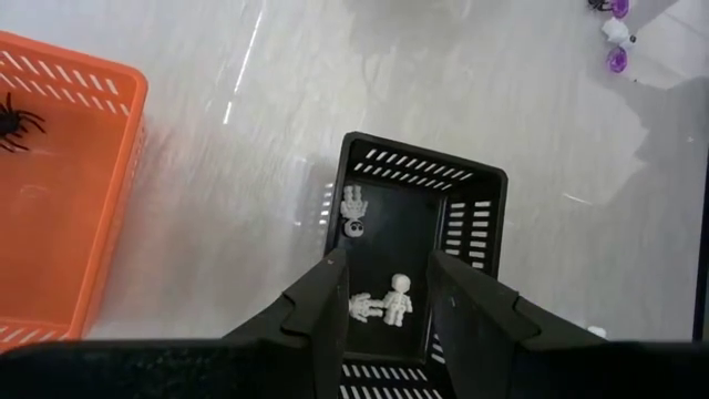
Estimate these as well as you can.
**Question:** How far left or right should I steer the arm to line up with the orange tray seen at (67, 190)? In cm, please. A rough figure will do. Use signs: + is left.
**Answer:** 18

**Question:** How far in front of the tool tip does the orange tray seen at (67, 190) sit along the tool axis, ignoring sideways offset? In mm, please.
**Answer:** 99

